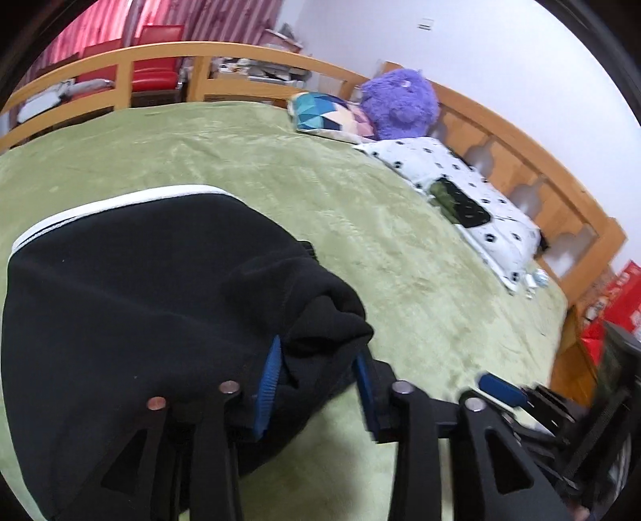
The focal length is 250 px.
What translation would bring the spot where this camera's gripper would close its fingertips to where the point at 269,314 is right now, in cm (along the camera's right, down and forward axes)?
(-3.0, -1.2, 2.3)

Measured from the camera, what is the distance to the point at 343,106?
755 millimetres

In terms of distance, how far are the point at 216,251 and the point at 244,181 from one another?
0.268m

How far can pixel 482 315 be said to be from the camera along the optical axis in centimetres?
36.4

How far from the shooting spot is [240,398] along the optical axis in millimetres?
71

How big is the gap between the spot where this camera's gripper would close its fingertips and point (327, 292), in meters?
0.031

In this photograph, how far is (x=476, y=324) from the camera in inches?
13.48

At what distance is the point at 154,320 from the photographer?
0.449 feet

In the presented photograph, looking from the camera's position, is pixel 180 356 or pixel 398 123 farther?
pixel 398 123

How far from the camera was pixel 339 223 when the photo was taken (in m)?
0.400

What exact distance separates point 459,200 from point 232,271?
0.656m

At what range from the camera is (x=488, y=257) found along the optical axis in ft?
1.648

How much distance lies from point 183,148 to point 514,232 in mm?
852

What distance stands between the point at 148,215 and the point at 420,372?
1.060ft

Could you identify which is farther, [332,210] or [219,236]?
[332,210]

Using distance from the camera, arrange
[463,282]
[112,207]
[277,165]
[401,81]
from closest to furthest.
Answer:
[112,207] → [463,282] → [277,165] → [401,81]

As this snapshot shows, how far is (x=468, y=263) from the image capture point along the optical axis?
469 millimetres

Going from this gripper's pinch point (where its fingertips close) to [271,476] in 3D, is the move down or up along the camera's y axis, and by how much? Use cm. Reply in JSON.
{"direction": "down", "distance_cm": 12.3}

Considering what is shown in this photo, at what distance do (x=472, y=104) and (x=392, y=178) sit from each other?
22.93 inches

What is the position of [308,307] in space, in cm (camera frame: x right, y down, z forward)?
(-0.4, 1.6, 13.9)

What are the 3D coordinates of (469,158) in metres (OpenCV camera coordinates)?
(0.630, -0.491, 0.782)

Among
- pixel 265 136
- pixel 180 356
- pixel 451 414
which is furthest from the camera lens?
pixel 265 136

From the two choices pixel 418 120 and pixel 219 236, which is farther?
pixel 418 120

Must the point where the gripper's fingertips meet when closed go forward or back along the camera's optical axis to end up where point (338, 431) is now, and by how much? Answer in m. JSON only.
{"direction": "forward", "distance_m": 0.059}

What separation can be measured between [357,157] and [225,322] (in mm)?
686

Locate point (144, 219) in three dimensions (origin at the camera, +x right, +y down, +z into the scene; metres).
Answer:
(-0.148, -0.050, 0.172)

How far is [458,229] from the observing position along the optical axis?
55.8 centimetres
